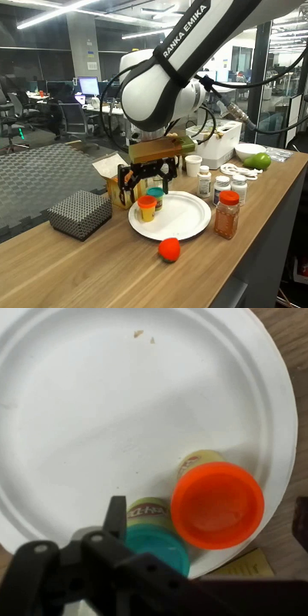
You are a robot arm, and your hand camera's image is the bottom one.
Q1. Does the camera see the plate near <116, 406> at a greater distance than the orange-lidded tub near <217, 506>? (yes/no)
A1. yes

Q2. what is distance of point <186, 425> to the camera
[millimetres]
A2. 210

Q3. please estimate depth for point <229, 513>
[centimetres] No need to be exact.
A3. 17

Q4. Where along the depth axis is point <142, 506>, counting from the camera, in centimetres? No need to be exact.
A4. 21

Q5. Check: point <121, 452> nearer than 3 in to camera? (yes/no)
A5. no

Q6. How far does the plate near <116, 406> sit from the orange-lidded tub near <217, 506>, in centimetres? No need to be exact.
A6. 9

